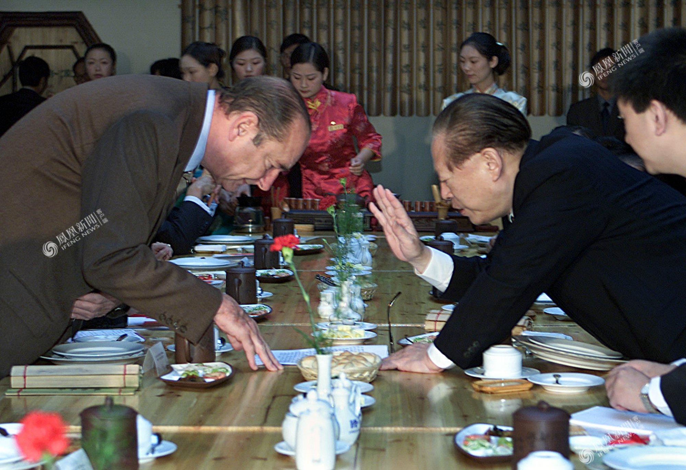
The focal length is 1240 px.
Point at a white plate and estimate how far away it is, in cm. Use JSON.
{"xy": [574, 359], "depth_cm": 278.9}
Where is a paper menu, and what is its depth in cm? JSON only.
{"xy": [310, 351], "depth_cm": 292.9}
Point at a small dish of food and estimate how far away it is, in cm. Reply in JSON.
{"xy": [197, 374], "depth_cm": 266.2}
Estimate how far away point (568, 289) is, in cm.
283.5
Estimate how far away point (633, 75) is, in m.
2.509
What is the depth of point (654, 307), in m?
2.721
